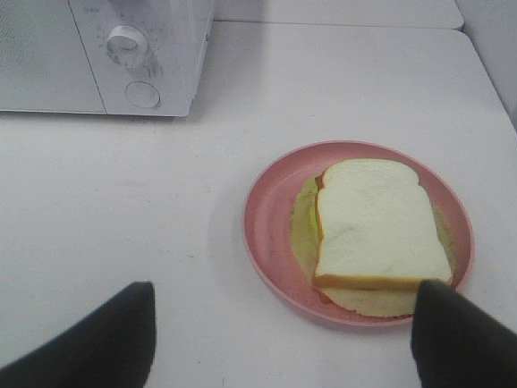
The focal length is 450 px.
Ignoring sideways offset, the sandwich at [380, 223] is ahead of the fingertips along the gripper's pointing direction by 9.9 inches.
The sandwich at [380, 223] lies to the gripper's right.
